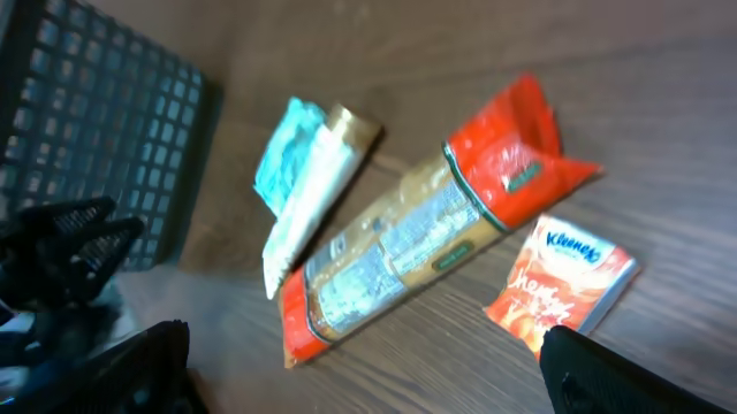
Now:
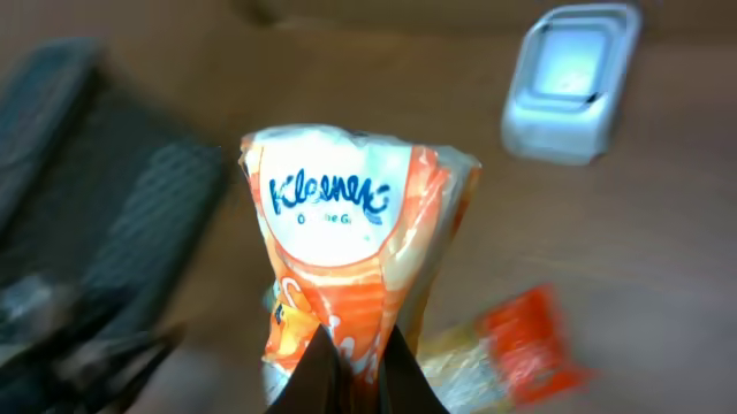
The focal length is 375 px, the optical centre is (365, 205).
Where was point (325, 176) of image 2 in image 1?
moved
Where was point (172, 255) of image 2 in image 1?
[180, 172]
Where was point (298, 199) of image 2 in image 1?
moved
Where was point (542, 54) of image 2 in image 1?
out of view
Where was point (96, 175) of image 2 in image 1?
[73, 87]
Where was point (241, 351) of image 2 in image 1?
[245, 246]
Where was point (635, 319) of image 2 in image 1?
[677, 63]
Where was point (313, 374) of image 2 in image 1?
on the gripper
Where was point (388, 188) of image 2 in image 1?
moved
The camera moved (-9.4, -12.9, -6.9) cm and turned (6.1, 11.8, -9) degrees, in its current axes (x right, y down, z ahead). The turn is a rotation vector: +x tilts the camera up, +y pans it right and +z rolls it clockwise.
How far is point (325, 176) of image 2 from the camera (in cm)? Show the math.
In image 1: it moved, so can't triangulate
Depth by eye ≈ 8.0 cm
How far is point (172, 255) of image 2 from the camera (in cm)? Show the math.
In image 1: (180, 172)
Lens distortion: small
Without the rotation = (180, 172) rotated by (-6.1, -11.8, 9) degrees = (80, 172)
Shift in x = 80 − 172 = -92 px
Pixels from centre = 80 − 365 = -285 px
Depth = (focal length × move right − pixels from centre × move ahead) ÷ shift = (375 × (-9.4) − (-285) × (-6.9)) ÷ (-92) = (-3525 − 1966.5) ÷ (-92) = -5491.5 ÷ (-92) = 59.7 cm
